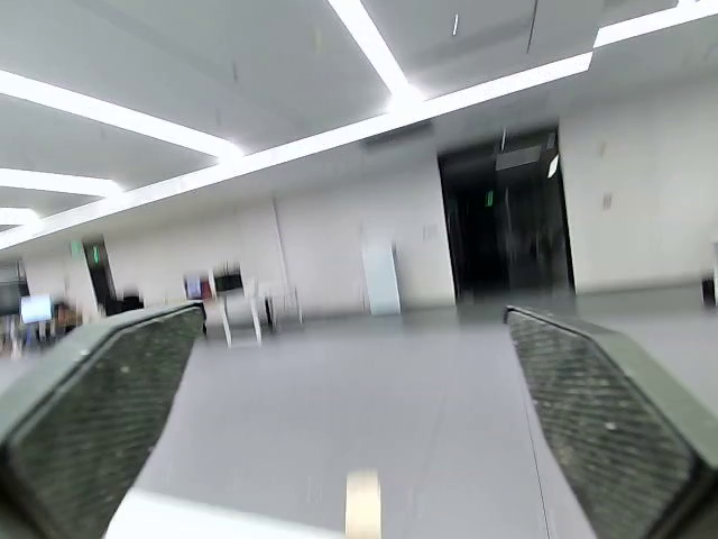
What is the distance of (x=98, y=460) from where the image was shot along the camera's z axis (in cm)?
5.7

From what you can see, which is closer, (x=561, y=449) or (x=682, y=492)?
(x=682, y=492)

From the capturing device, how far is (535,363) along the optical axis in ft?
0.271

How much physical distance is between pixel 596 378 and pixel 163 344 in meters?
0.088

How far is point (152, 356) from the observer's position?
0.072 m

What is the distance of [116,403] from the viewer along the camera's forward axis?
0.202ft

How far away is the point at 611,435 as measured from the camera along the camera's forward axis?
0.057 m

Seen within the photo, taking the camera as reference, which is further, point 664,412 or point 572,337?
point 572,337

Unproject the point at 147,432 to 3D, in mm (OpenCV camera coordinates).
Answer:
(-42, 29, 68)

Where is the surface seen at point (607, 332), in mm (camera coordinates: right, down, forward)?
(49, 9, 66)

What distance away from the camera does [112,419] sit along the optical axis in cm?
6.0

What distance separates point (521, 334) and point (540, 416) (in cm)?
2.0

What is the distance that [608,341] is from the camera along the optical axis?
6.4 cm

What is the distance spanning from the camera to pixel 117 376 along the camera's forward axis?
6.2cm

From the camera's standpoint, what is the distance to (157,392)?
73 millimetres

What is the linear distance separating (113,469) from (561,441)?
3.41 inches

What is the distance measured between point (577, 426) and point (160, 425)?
8.5cm

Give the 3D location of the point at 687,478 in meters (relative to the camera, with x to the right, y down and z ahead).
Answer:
(0.045, 0.026, 0.046)

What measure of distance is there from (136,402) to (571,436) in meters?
0.086

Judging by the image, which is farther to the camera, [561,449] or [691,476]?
[561,449]

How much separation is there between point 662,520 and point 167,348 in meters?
0.095
